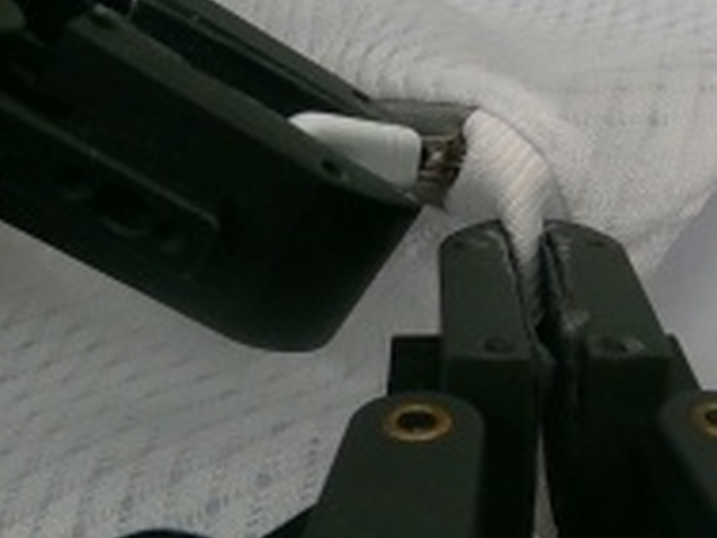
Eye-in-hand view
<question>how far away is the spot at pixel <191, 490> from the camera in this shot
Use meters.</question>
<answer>about 0.131 meters</answer>
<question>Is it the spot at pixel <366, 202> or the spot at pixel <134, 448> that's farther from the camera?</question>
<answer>the spot at pixel <134, 448></answer>
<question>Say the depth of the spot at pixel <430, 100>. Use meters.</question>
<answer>about 0.132 meters</answer>
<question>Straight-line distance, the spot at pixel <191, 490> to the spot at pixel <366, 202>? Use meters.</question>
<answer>about 0.075 meters</answer>
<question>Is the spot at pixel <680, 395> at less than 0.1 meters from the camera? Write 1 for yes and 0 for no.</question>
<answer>1</answer>
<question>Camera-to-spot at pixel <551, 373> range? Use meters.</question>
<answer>about 0.083 meters</answer>
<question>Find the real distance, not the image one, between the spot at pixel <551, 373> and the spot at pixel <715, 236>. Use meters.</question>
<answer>about 0.094 meters</answer>
